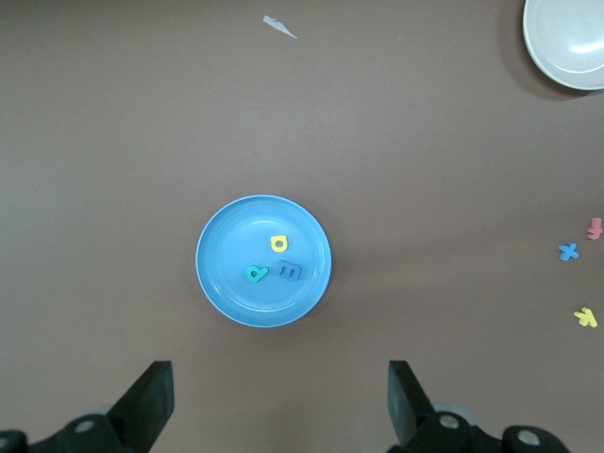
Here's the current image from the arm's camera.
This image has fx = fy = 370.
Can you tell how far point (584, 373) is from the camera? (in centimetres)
Around 58.2 cm.
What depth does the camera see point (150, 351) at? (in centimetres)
Somewhere near 57.4 cm.
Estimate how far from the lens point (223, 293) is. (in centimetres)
55.2 cm from the camera.
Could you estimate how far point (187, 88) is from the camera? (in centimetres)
52.6 cm, roughly.
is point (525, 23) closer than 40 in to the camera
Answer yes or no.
yes
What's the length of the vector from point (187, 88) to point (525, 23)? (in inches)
Approximately 18.8 in.
